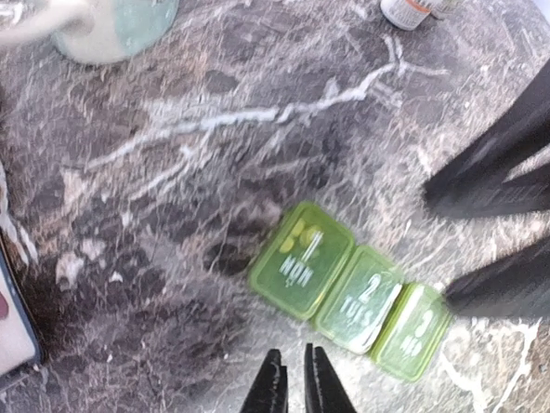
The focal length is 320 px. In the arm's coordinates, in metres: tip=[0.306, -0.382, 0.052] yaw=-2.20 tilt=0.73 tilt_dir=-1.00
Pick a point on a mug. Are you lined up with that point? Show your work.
Mug: pixel (102, 15)
Spot straight below the gripper: (268, 338)
Offset right in the image ≈ -0.079 m
Offset up in the image ≈ 0.122 m
Image right, in the arm's axes = (cos(yaw), sin(yaw)) = (cos(-2.20), sin(-2.20)) = (-0.589, -0.808)
Image up, in the arm's axes = (-sin(yaw), cos(yaw)) = (0.808, -0.589)
Move = offset right * image right + offset up * image up = -0.079 * (-0.589, -0.808) + 0.122 * (0.808, -0.589) = (0.145, -0.008) m
Goal = tip + move = (0.306, -0.382) + (0.145, -0.008) = (0.451, -0.390) m
Length of the move = sqrt(0.145^2 + (-0.008)^2) = 0.145 m
Lined up (within 0.02 m)? 0.145 >= 0.02, so no
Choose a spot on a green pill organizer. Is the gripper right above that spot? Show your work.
Green pill organizer: pixel (333, 283)
Spot straight below the gripper: (268, 338)
Offset right in the image ≈ 0.020 m
Offset up in the image ≈ 0.024 m
Image right, in the arm's axes = (cos(yaw), sin(yaw)) = (cos(-2.20), sin(-2.20)) = (-0.589, -0.808)
Image up, in the arm's axes = (-sin(yaw), cos(yaw)) = (0.808, -0.589)
Move = offset right * image right + offset up * image up = 0.020 * (-0.589, -0.808) + 0.024 * (0.808, -0.589) = (0.008, -0.030) m
Goal = tip + move = (0.306, -0.382) + (0.008, -0.030) = (0.314, -0.412) m
Length of the move = sqrt(0.008^2 + (-0.030)^2) = 0.031 m
Lined up (within 0.02 m)? 0.031 >= 0.02, so no
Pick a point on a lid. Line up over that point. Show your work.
Lid: pixel (356, 308)
Spot straight below the gripper: (268, 338)
Offset right in the image ≈ 0.029 m
Offset up in the image ≈ 0.014 m
Image right, in the arm's axes = (cos(yaw), sin(yaw)) = (cos(-2.20), sin(-2.20)) = (-0.589, -0.808)
Image up, in the arm's axes = (-sin(yaw), cos(yaw)) = (0.808, -0.589)
Move = offset right * image right + offset up * image up = 0.029 * (-0.589, -0.808) + 0.014 * (0.808, -0.589) = (-0.006, -0.032) m
Goal = tip + move = (0.306, -0.382) + (-0.006, -0.032) = (0.300, -0.414) m
Length of the move = sqrt((-0.006)^2 + (-0.032)^2) = 0.033 m
Already lined up (within 0.02 m)? 0.033 >= 0.02, so no
